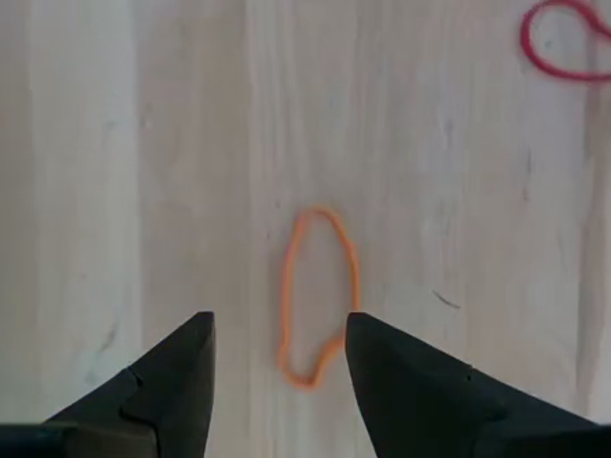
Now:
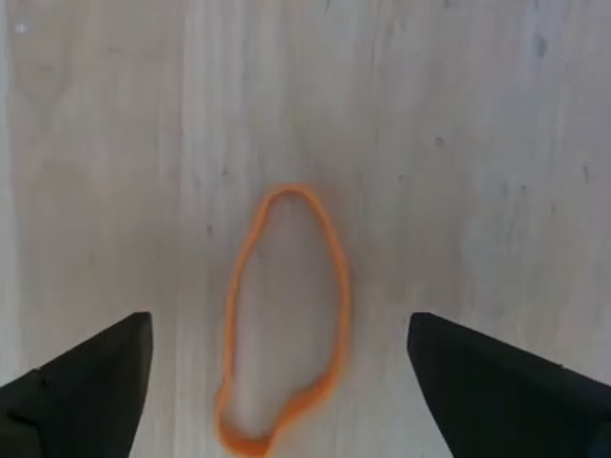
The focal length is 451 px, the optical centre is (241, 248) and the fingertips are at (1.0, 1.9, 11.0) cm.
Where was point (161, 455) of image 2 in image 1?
[243, 390]
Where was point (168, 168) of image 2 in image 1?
[242, 204]
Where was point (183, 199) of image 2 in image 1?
[252, 221]
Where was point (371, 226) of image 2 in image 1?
[366, 231]
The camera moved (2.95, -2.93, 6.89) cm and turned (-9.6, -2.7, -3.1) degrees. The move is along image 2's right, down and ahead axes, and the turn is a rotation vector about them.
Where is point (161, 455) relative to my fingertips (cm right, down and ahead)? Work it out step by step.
Match in image 1: (243, 390)
Lens distortion: small
Corrected for the turn = (243, 390) rotated by (9.6, 2.7, 3.1) degrees = (258, 311)
Shift in y = 311 - 455 = -144 px
Pixels from centre = 311 - 248 = 63 px
Depth = (focal length · move down - pixels from centre · move ahead) / shift = (451 · (-2.93) - 63 · 6.89) / (-144) = (-1321.43 - 434.07) / (-144) = -1755.5 / (-144) = 12.2 cm
Right of the camera = (x - centre x) · depth / focal length = (161 - 241) · 12.2 / 451 = -2.2 cm
Down from the camera = (y - centre y) · depth / focal length = (455 - 248) · 12.2 / 451 = 5.6 cm
From the fingertips = (right, down, depth) - fingertips = (-2.2, 5.6, 12.2) - (1.0, 1.9, 11.0) = (-3.2, 3.7, 1.2) cm
Between the fingers? no
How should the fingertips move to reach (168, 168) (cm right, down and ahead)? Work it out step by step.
Match in image 1: (242, 204)
Lens distortion: small
Corrected for the turn = (242, 204) rotated by (9.6, 2.7, 3.1) degrees = (268, 126)
Shift in x = 268 - 168 = 100 px
Pixels from centre = 268 - 241 = 27 px
Depth = (focal length · move right - pixels from centre · move ahead) / shift = (451 · 2.95 - 27 · 6.89) / 100 = (1330.45 - 186.03) / 100 = 1144.42 / 100 = 11.4 cm
Right of the camera = (x - centre x) · depth / focal length = (168 - 241) · 11.4 / 451 = -1.8 cm
Down from the camera = (y - centre y) · depth / focal length = (168 - 248) · 11.4 / 451 = -2.0 cm
From the fingertips = (right, down, depth) - fingertips = (-1.8, -2.0, 11.4) - (1.0, 1.9, 11.0) = (-2.8, -3.9, 0.4) cm
Between the fingers? no
